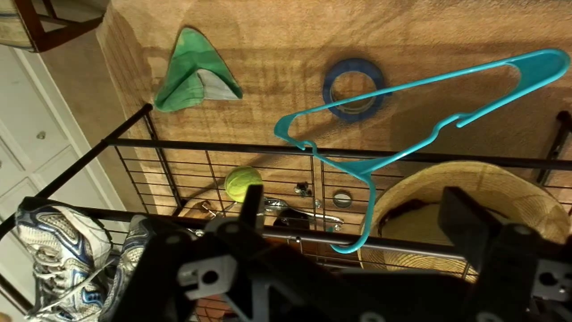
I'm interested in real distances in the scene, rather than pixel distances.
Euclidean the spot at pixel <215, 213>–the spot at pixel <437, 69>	0.63 meters
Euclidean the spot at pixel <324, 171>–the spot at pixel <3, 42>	1.22 meters
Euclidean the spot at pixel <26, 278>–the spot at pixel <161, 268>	2.09 meters
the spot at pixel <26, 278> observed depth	1.65 meters
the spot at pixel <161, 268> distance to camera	0.09 meters
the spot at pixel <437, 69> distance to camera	0.54 meters
